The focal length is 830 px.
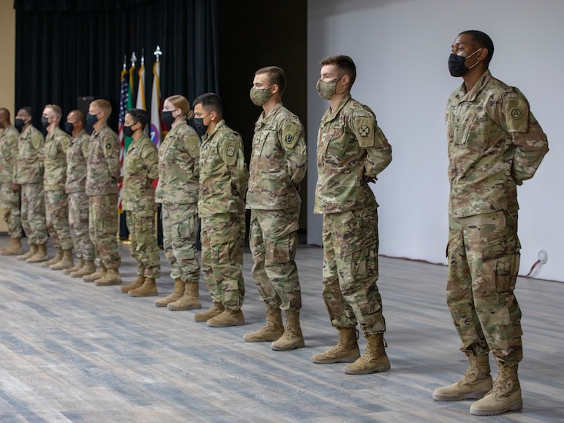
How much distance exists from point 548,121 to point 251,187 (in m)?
3.74

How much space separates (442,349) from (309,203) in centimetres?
647

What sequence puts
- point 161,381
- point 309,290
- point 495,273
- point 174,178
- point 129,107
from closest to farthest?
point 495,273 < point 161,381 < point 174,178 < point 309,290 < point 129,107

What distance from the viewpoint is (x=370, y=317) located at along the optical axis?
154 inches

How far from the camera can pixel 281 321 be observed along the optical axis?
15.8 ft

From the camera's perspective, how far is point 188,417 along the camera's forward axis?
3263 mm

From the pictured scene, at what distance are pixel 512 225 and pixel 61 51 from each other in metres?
10.1

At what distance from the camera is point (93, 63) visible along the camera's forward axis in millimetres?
12125

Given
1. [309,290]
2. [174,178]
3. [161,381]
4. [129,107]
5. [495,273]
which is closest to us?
[495,273]

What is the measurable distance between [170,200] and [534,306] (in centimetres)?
270

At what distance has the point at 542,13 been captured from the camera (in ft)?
23.9

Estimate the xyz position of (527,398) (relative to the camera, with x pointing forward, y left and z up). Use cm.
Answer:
(351, -103, -79)

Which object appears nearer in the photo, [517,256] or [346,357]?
[517,256]

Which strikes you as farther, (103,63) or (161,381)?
(103,63)

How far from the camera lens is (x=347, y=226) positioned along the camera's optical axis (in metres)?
3.89

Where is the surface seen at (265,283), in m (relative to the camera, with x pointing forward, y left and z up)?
(4.66, 0.09, -0.40)

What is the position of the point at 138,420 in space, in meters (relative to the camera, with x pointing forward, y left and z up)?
(3.22, 0.56, -0.81)

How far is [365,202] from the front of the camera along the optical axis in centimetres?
391

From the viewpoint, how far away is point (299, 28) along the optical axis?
12.3 meters

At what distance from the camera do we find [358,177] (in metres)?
3.90

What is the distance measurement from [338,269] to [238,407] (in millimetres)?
866

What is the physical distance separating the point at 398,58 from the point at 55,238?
4.06 meters

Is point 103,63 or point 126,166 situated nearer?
point 126,166
